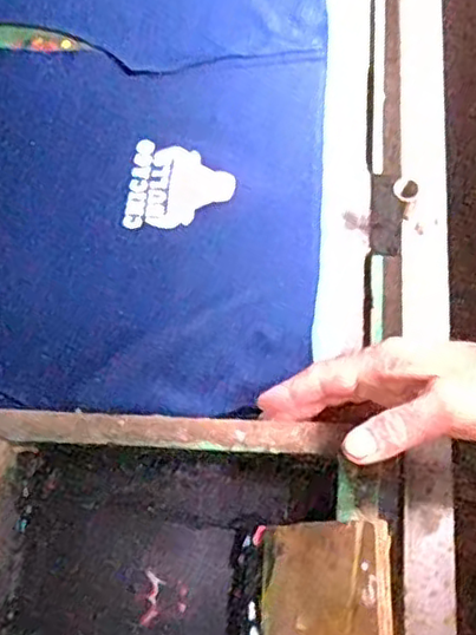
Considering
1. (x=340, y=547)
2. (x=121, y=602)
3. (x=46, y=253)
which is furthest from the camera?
(x=46, y=253)

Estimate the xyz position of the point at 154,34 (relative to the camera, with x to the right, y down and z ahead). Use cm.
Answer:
(-7.4, -25.2, 69.2)

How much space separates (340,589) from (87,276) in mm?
311

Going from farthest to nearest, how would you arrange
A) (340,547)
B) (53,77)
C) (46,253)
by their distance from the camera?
(53,77) > (46,253) > (340,547)

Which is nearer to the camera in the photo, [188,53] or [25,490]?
[25,490]

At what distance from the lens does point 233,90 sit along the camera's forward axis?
0.668 metres

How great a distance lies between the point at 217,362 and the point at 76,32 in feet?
1.132

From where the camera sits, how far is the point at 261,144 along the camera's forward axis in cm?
64.1

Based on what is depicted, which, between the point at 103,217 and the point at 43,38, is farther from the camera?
the point at 43,38

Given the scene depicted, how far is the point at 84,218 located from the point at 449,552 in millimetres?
381

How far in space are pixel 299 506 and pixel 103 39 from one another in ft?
1.469

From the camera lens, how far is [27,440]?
1.687 ft

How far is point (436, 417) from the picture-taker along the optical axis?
1.340ft

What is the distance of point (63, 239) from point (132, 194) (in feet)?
0.221

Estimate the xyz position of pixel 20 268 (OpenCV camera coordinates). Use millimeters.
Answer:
(-174, -39, 622)

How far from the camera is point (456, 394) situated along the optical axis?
41.4 cm

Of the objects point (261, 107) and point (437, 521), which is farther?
point (261, 107)

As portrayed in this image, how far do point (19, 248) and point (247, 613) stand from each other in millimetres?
336

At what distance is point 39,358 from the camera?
0.588 metres

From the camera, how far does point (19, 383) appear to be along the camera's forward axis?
58.0cm

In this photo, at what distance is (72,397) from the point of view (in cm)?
57.4

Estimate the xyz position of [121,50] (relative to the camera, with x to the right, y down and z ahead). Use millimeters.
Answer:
(-103, -238, 690)

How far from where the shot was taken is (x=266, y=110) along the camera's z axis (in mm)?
652
